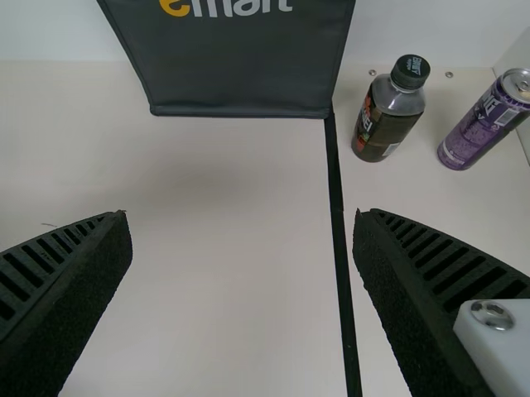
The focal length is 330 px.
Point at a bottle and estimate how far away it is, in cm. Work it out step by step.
Pixel: (392, 107)
Edges: (365, 98), (418, 118)
Span in the image = sqrt((418 - 365)**2 + (118 - 98)**2) = 57 px
Physical span ~ 7.3 cm
Distance = focal length * physical span / span in the image = 330 * 7.3 / 57 = 42.3 cm
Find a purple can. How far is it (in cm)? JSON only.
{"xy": [503, 107], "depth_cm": 38.7}
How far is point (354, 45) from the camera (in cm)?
57.5
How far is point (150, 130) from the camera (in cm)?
53.1
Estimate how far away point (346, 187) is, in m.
0.493
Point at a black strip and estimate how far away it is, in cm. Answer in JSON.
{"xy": [332, 149], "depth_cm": 52.2}
